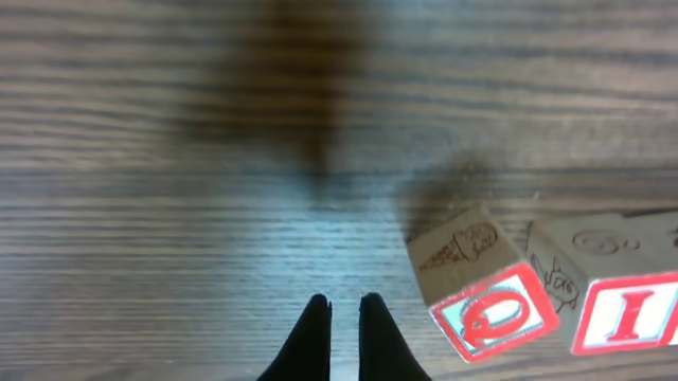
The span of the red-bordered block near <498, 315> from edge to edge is 2.9 centimetres.
